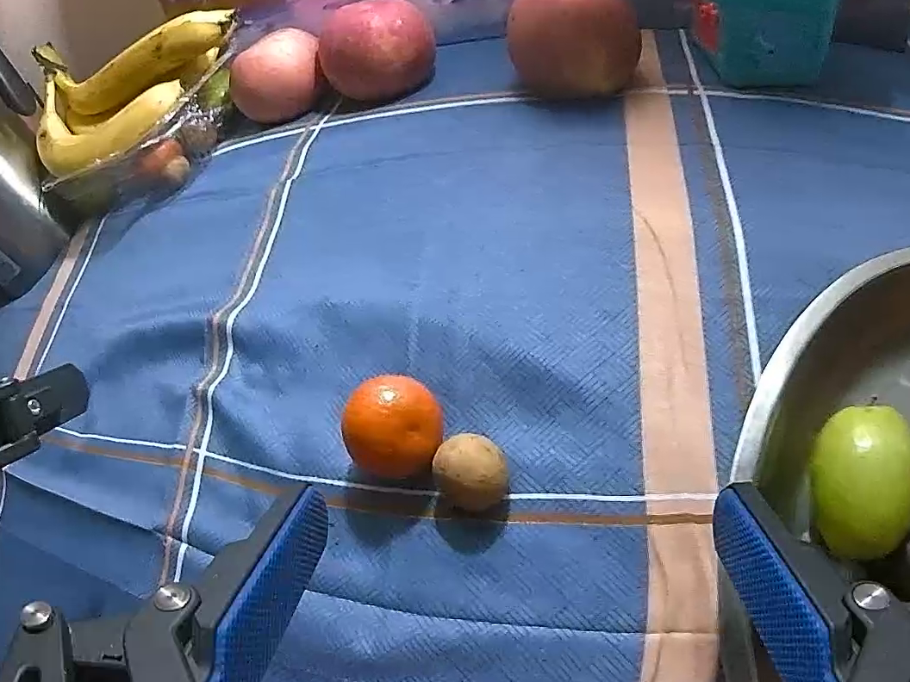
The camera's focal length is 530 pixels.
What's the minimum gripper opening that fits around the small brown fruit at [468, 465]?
2.5 centimetres
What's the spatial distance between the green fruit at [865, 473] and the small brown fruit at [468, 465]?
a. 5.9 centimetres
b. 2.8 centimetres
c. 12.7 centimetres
c.
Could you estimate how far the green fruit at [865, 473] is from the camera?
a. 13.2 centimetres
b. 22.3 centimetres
a.
